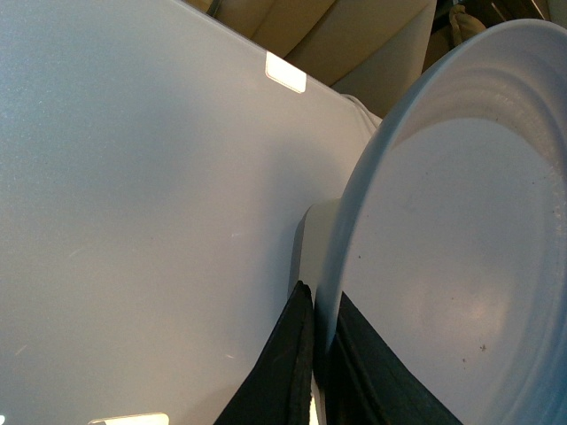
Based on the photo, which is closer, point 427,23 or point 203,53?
point 203,53

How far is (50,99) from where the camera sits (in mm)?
352

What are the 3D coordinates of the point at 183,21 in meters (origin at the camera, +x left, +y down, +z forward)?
(0.135, -0.268, 0.479)

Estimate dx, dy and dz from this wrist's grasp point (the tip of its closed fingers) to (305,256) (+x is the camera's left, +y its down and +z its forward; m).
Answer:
(-0.020, 0.029, 0.353)

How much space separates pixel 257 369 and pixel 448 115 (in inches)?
4.41

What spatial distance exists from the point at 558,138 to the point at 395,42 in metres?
0.612

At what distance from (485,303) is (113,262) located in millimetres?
329

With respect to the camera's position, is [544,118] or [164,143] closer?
[544,118]

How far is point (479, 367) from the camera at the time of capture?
0.156 m

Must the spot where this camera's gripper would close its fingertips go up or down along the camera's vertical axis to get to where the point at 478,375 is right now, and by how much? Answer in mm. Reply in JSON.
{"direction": "down", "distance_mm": 49}

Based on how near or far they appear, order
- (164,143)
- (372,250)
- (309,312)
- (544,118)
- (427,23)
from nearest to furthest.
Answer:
(309,312) < (372,250) < (544,118) < (164,143) < (427,23)

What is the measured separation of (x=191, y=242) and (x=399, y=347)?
321 mm

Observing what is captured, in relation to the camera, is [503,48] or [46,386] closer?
[503,48]

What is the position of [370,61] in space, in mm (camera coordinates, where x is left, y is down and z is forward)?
(-181, -321, 724)

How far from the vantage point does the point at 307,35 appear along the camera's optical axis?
708 millimetres

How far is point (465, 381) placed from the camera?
15.1cm

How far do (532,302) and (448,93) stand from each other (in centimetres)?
12.1

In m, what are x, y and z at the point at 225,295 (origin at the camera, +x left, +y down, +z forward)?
(0.068, 0.093, 0.420)

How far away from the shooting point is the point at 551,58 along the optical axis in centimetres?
13.1

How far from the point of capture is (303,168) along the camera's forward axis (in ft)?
1.808

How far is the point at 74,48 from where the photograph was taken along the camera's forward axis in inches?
14.93

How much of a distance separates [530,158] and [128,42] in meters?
0.436

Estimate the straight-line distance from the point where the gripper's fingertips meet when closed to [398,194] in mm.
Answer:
47

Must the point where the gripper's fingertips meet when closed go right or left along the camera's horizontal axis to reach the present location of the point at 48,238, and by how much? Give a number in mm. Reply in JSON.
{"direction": "left", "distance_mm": 227}

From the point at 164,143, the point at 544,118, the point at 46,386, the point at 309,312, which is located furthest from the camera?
the point at 164,143

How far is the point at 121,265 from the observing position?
1.180ft

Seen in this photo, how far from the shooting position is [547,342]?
179 millimetres
